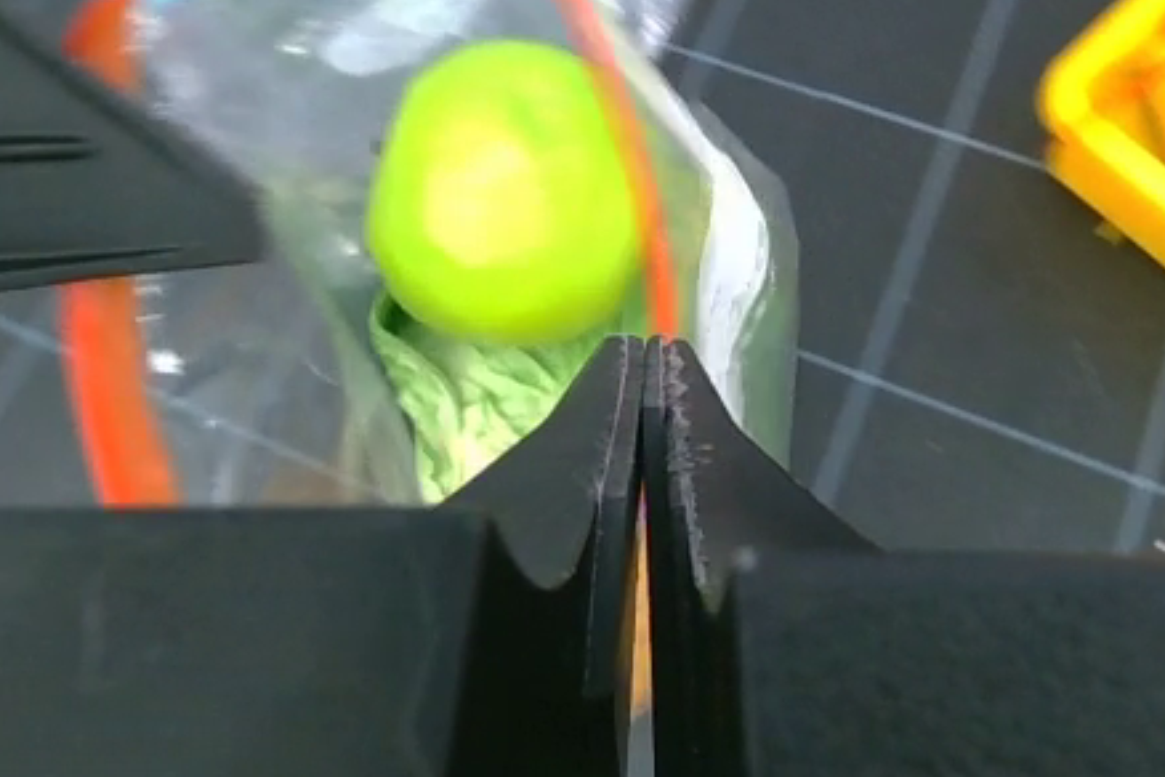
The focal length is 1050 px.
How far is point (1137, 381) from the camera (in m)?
0.381
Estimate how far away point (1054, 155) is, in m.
0.406
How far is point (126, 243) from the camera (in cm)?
19.0
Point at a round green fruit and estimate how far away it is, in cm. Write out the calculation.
Location: (501, 208)
Edge pixels: (373, 191), (629, 191)
Apparent size = 629 - 373 = 256 px
Real size ~ 5.7 cm
Depth = focal length * real size / apparent size = 1050 * 5.7 / 256 = 23.4 cm
